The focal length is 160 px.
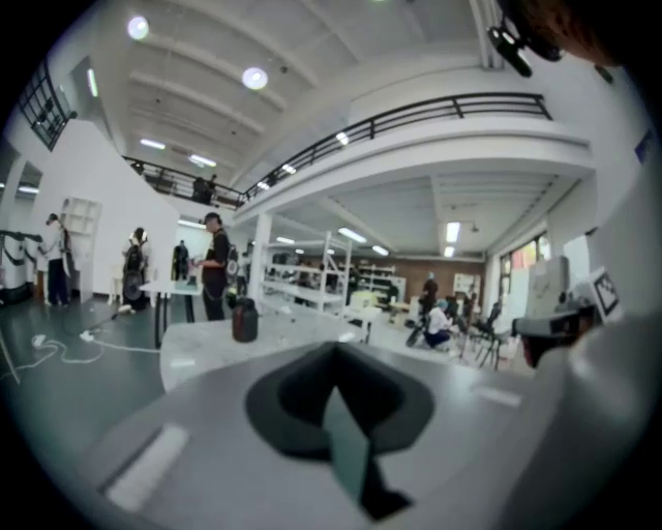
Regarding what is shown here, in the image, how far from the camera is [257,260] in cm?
329.6

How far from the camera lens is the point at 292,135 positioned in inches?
144.52

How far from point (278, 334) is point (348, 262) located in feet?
6.076

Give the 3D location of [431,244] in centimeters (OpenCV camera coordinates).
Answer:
(364.7, -72.1, 510.3)

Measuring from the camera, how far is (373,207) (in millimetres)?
3137

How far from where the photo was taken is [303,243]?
8.017 ft

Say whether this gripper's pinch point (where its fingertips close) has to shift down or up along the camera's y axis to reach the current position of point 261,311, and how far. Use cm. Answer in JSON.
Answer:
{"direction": "down", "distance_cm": 101.8}

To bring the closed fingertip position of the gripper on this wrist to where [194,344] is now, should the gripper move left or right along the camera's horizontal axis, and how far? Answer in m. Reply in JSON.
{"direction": "left", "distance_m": 0.646}

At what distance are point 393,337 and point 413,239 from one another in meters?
3.233

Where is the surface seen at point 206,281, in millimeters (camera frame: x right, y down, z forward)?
(-1454, 192, 1512)

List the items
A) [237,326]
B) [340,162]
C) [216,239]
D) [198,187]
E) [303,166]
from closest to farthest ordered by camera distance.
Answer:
[237,326] → [216,239] → [340,162] → [303,166] → [198,187]

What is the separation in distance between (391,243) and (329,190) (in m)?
4.366

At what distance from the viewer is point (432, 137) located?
1.184m

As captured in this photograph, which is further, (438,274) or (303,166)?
(438,274)

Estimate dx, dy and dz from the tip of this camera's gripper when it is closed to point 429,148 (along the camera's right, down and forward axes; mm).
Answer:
(1035, -1293, 1160)

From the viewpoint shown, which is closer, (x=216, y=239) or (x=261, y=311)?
(x=216, y=239)

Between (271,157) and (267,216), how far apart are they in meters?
3.347

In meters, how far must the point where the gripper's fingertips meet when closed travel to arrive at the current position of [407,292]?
7.356

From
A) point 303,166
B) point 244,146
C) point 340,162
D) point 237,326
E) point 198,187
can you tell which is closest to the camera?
point 237,326

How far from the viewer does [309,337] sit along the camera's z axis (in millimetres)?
882

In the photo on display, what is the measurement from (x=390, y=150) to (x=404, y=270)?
5.953 metres

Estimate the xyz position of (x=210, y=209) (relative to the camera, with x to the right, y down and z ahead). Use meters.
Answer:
(-3.871, -1.753, 4.074)

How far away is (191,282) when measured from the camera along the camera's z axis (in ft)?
5.410

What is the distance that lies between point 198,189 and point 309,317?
562.9 cm

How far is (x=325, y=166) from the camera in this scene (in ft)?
6.710

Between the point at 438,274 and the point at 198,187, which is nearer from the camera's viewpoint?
the point at 198,187

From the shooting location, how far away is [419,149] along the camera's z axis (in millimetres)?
1337
